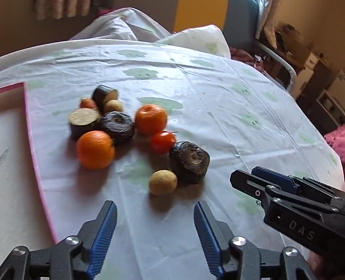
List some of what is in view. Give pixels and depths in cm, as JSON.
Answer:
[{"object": "small yellow fruit", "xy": [163, 182], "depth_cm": 16.9}, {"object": "red tomato", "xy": [162, 142], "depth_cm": 20.4}, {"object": "dark lumpy fruit", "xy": [189, 160], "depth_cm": 19.0}]

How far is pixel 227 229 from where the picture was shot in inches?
3.39

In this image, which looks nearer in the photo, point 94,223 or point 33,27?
point 94,223

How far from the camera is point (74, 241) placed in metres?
0.066

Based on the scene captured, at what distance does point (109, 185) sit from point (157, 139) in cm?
7.2

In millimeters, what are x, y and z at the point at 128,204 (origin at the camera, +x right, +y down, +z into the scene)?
(-41, 60, 163)

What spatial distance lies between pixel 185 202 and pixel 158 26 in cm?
78.2

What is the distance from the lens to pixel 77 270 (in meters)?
0.054

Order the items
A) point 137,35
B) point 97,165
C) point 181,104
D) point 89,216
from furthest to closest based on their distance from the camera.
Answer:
point 137,35, point 181,104, point 97,165, point 89,216

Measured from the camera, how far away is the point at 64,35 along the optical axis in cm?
84.9

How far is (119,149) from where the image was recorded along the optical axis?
0.205 metres

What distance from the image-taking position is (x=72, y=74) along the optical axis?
282 mm

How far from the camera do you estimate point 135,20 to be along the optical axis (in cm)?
66.4

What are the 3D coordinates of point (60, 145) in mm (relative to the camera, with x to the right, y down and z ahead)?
(-126, 4, 185)

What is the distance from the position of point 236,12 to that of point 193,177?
138.7 centimetres

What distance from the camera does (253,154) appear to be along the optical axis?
0.269 metres

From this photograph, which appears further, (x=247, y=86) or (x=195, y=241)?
(x=247, y=86)

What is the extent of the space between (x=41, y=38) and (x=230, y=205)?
4.120 feet
